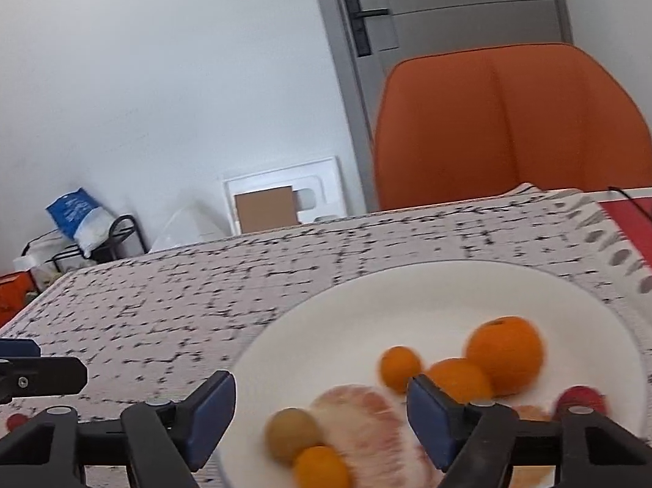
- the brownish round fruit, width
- 2.7 centimetres
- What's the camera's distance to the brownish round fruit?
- 19.8 centimetres
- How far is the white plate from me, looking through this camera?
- 28.0 centimetres
